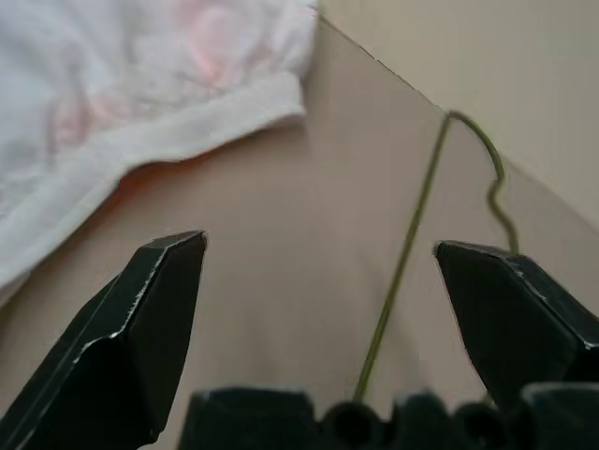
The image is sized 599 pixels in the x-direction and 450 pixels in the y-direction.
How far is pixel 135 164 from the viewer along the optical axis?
0.590 ft

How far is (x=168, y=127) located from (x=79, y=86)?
0.051m

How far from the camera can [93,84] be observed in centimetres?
19.3

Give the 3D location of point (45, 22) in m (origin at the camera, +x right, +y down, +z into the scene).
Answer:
(-0.135, -0.109, 0.201)

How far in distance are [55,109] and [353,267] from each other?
171 millimetres

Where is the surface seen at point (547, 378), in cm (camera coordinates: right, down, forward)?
(4.2, 2.6, 6.1)

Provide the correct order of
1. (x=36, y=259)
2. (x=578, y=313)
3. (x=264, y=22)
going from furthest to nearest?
(x=264, y=22) > (x=36, y=259) > (x=578, y=313)

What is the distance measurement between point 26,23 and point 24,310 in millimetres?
152

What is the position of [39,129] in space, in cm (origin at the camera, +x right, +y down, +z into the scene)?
(-12.3, -4.5, 17.9)

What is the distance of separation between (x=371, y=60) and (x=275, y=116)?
103mm

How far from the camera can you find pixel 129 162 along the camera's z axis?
17.8 cm

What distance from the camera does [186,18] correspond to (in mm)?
227

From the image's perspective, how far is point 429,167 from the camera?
0.243m

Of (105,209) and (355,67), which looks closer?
(105,209)

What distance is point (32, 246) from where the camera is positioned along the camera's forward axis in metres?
0.156

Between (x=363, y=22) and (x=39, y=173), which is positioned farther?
(x=363, y=22)

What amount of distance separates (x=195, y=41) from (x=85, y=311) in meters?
0.204

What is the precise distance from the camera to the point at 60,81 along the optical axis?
0.190 meters

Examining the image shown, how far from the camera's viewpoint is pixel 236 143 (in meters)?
0.215

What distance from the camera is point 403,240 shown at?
213mm

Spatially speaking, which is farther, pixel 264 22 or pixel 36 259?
pixel 264 22

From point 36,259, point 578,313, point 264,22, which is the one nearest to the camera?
point 578,313

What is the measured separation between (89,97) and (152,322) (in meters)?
0.171
